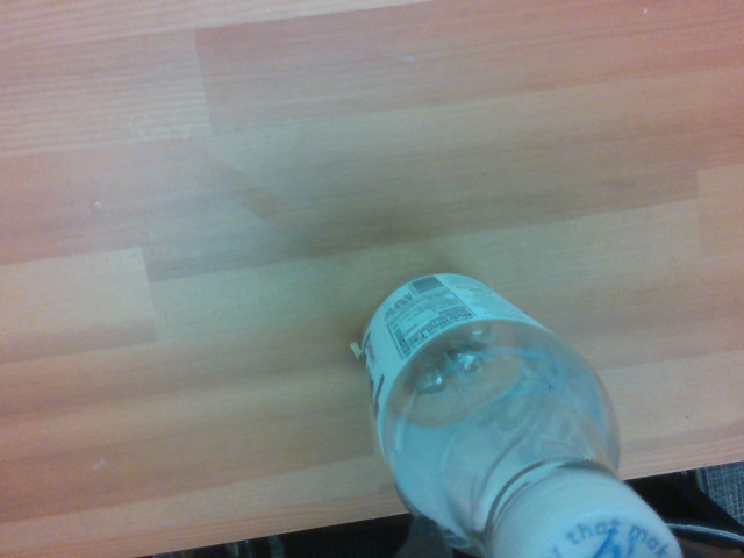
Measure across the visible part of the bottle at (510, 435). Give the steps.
True size: about 6.3 cm
Edges: (398, 489), (605, 391)
Size in pixels = sqrt((605 - 398)^2 + (489 - 391)^2) = 229 px
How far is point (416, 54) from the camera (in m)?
0.30
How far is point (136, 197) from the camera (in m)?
0.30
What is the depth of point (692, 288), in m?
0.32
